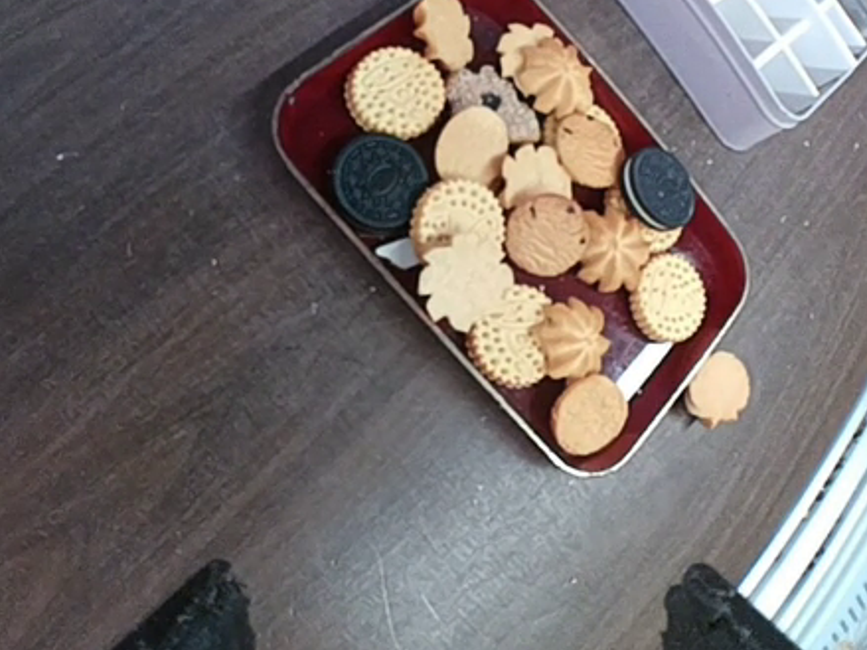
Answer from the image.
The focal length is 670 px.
Operator: How big is the gap between the gripper tips and the red rectangular tray at 313,107?
A) 25.6 cm B) 50.1 cm
Robot: A
